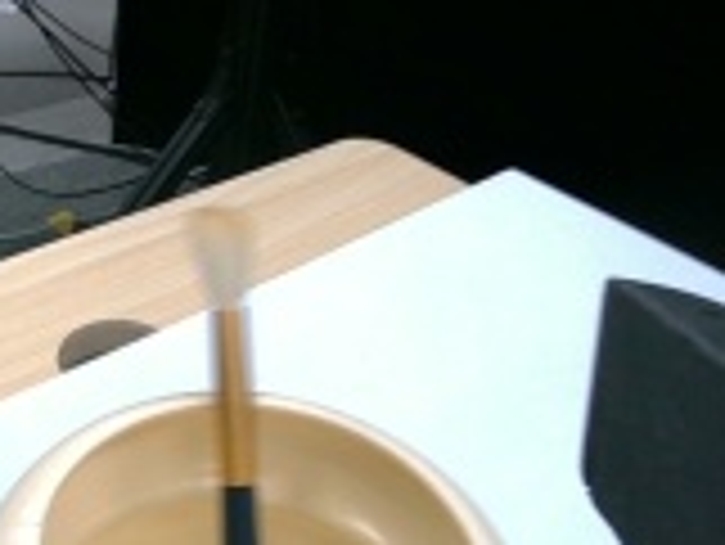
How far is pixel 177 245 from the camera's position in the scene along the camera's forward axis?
0.453 metres

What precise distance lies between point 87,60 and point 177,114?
0.600 meters

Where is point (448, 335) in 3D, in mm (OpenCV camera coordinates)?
(33, 25, 405)

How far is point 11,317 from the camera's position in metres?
0.388

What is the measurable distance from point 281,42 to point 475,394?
3.013ft

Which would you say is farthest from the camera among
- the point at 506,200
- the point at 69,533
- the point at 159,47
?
the point at 159,47

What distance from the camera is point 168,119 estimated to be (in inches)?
56.64

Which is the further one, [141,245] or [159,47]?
[159,47]

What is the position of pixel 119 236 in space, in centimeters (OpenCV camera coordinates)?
(-11.6, -1.7, 45.5)

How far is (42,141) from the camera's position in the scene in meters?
1.813

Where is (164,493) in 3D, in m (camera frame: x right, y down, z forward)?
(-0.041, 0.046, 0.199)

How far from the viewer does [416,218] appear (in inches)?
18.77

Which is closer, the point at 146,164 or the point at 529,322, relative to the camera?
the point at 529,322

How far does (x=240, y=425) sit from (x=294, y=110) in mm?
1098

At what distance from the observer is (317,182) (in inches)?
20.69

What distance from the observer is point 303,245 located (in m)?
0.468

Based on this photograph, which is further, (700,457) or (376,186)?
(376,186)

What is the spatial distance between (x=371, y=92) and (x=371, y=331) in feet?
2.620

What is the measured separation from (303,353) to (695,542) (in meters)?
0.288

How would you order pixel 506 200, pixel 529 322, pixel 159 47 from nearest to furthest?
pixel 529 322 < pixel 506 200 < pixel 159 47

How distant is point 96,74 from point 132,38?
1.713 ft

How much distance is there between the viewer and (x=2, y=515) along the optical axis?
0.548 feet

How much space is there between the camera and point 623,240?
496 millimetres
